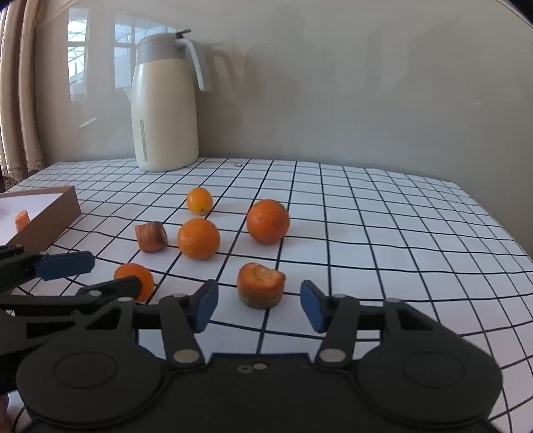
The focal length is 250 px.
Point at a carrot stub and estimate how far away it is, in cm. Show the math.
Position in the image: (261, 289)
Opposite edges: (237, 279), (282, 295)
Size in the image = √((282 − 237)² + (295 − 279)²) = 48 px
Real size ≈ 3.5 cm
Distance from the camera = focal length × real size ÷ size in the image = 250 × 3.5 ÷ 48 = 18.2 cm
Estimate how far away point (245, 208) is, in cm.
31.7
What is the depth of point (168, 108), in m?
0.387
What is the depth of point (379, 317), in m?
0.081
